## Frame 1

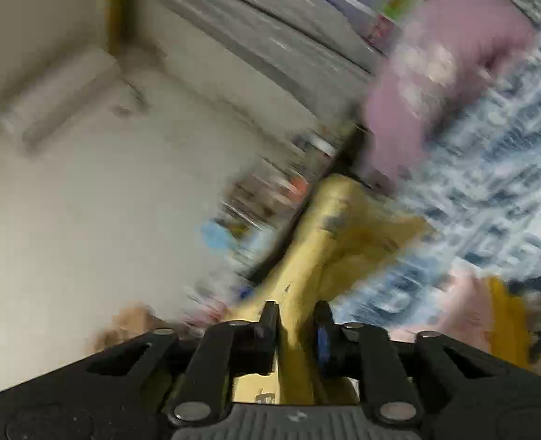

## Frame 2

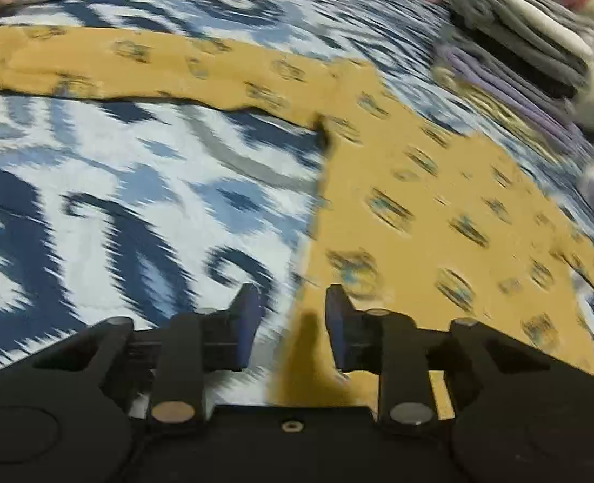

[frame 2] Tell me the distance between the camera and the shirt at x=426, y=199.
Approximately 0.28 metres.
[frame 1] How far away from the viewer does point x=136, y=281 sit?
Approximately 1.55 metres.
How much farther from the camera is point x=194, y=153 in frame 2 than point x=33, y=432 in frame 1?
0.17 metres.
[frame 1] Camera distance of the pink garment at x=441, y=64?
Approximately 0.73 metres.
